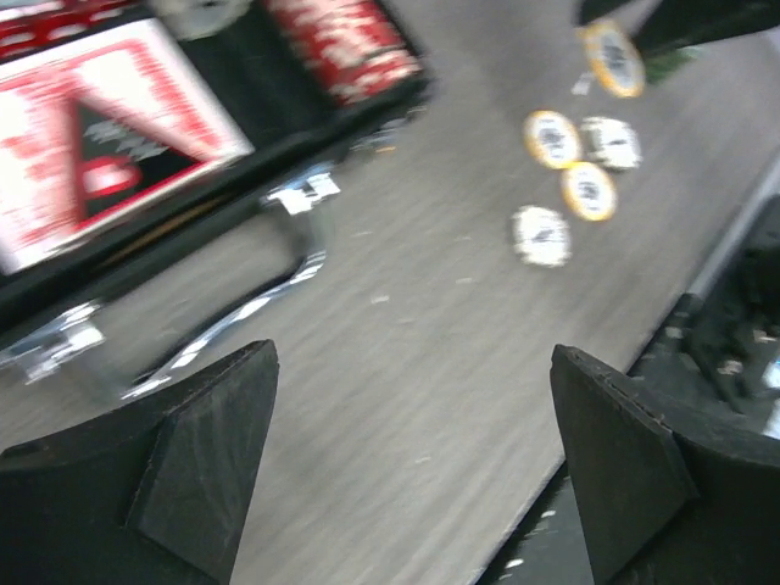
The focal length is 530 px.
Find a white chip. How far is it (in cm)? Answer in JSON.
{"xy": [541, 238], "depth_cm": 30.7}
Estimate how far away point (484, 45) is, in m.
0.327
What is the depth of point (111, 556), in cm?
7.0
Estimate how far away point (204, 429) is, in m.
0.099
